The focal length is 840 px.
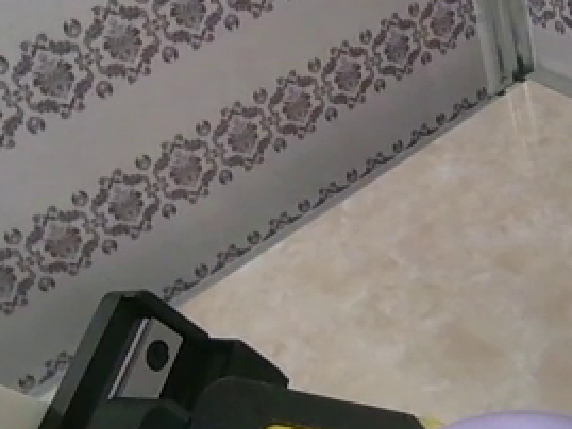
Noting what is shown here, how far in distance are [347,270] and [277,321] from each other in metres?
0.072

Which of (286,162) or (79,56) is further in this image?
(286,162)

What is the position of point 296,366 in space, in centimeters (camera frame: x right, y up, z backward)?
(1.0, -11.5, -64.1)

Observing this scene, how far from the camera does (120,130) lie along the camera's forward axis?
0.719 m

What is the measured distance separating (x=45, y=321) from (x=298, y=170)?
0.266 metres

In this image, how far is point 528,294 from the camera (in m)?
0.618

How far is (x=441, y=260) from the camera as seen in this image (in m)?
0.676

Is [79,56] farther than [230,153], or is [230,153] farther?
[230,153]

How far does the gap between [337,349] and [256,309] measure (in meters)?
0.093

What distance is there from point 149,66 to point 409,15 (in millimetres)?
264

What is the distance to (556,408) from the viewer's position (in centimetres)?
53.7

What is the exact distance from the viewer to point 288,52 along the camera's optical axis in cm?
76.3

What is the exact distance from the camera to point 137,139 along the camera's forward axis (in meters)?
0.731

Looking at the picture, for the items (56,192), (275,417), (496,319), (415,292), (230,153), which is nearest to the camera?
(275,417)

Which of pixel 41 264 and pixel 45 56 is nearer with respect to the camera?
pixel 45 56

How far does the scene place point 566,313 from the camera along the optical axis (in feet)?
1.942

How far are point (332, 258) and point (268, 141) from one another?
14.1 centimetres

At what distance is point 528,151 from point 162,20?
33.8cm

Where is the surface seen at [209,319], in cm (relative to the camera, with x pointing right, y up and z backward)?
(-6.1, -8.7, -71.1)

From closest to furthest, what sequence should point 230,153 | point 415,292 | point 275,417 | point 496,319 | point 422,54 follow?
point 275,417
point 496,319
point 415,292
point 230,153
point 422,54

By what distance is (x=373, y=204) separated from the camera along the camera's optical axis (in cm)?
75.6

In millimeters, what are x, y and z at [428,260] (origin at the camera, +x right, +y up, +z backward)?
(118, -38, -681)

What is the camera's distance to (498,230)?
68.0cm
